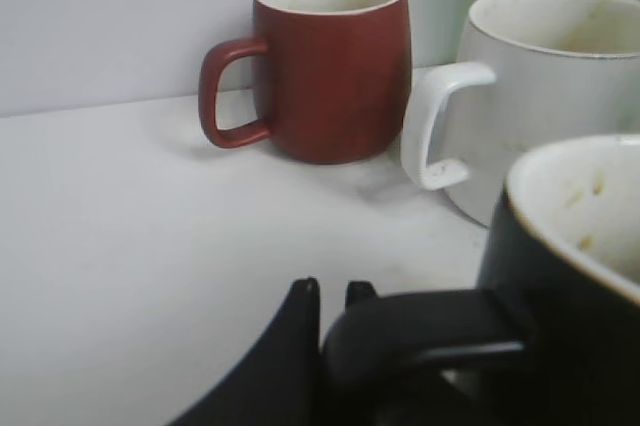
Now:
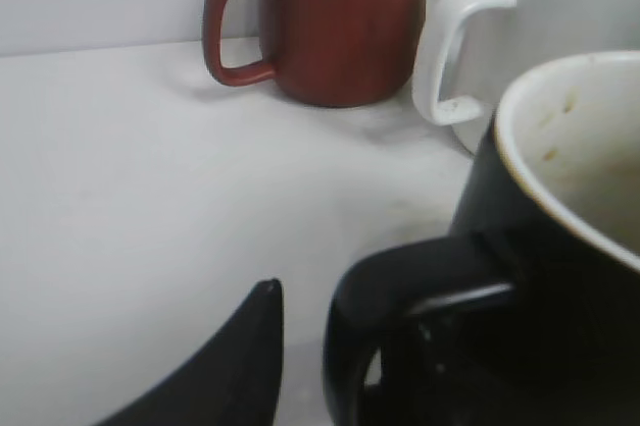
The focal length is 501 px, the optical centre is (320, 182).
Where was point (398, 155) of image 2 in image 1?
[391, 215]
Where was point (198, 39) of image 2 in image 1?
[195, 96]
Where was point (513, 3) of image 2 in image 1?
[493, 79]
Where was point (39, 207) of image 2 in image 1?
[43, 281]
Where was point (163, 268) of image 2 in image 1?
[166, 345]
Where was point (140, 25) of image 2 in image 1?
[137, 83]
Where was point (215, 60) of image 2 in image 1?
[211, 125]
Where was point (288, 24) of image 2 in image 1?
[281, 90]
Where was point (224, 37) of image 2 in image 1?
[220, 92]
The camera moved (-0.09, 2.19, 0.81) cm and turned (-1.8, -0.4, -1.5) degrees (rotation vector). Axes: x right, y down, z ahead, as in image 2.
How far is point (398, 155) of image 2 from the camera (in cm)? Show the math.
In image 1: (391, 215)
Lens distortion: small
With the camera's turn undone = (391, 215) rotated by (1.8, 0.4, 1.5) degrees = (394, 201)
Shift in y = 201 - 155 = 46 px
Pixels from centre = 201 - 182 = 19 px
Depth = (focal length * move down - pixels from centre * move ahead) / shift = (501 * 2.19 - 19 * 0.81) / 46 = (1097.19 - 15.39) / 46 = 1081.8 / 46 = 23.5 cm
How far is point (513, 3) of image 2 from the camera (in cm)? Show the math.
In image 1: (493, 79)
Lens distortion: small
With the camera's turn undone = (493, 79) rotated by (1.8, 0.4, 1.5) degrees = (501, 67)
Shift in y = 67 - 3 = 64 px
Pixels from centre = 67 - 182 = -115 px
Depth = (focal length * move down - pixels from centre * move ahead) / shift = (501 * 2.19 - (-115) * 0.81) / 64 = (1097.19 - (-93.15)) / 64 = 1190.34 / 64 = 18.6 cm
